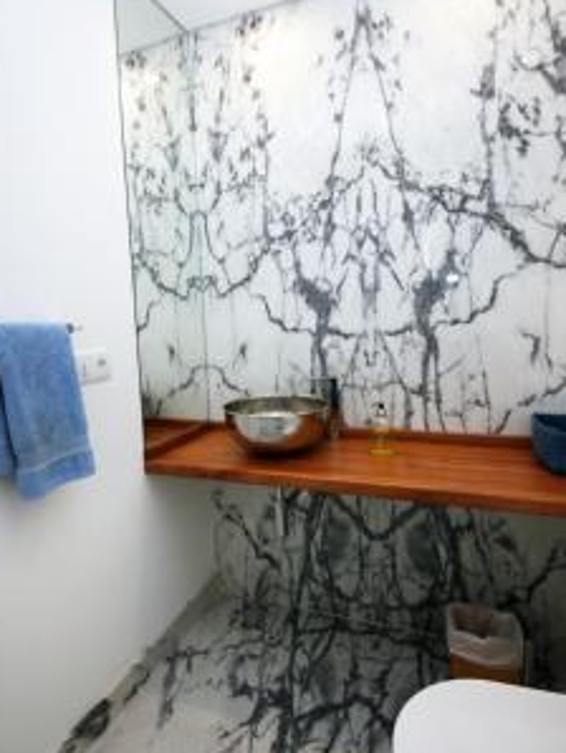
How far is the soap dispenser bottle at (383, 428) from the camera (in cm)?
166.3
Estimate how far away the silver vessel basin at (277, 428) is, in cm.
149.1
